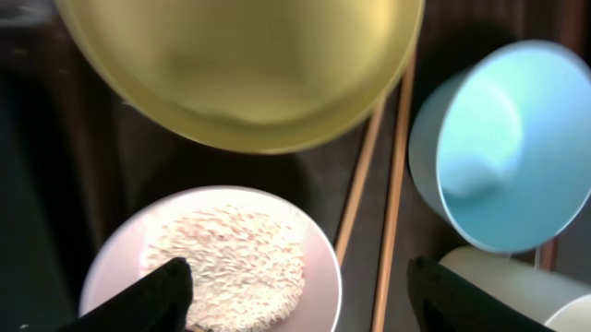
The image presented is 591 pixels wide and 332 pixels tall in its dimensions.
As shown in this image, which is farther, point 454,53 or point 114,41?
point 454,53

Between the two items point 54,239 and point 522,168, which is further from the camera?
point 522,168

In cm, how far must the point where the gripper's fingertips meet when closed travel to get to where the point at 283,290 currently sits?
10.7

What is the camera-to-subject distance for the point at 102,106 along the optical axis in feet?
0.52

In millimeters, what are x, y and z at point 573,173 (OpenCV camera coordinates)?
(176, 5, 189)

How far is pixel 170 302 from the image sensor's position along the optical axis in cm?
9.0

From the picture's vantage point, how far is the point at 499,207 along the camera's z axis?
0.679 ft

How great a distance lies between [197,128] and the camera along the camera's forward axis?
0.529 feet

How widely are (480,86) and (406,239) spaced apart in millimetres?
118

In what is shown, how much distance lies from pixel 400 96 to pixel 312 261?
121mm

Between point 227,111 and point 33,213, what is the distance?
0.385 ft

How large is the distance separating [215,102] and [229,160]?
0.04m

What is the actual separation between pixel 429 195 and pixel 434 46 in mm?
100

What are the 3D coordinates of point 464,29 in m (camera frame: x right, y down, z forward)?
(0.114, -0.094, 0.203)

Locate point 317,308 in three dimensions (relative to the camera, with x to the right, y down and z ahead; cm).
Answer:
(1.1, 8.4, 17.7)

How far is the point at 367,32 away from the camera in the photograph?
0.597ft

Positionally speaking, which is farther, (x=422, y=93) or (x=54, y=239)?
(x=422, y=93)

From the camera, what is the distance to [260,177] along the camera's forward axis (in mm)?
185

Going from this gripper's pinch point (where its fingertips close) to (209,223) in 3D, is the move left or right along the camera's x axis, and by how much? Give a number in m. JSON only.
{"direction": "left", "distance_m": 0.050}

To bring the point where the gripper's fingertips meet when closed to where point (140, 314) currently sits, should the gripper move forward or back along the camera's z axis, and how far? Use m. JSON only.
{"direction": "back", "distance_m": 0.021}

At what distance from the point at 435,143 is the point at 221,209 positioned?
124mm

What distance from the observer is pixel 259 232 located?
182 mm

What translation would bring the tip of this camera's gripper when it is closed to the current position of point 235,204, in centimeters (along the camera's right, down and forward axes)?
(-3.4, -1.2, 7.7)

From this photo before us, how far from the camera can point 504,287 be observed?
0.17m

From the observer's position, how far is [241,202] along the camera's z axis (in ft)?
0.56
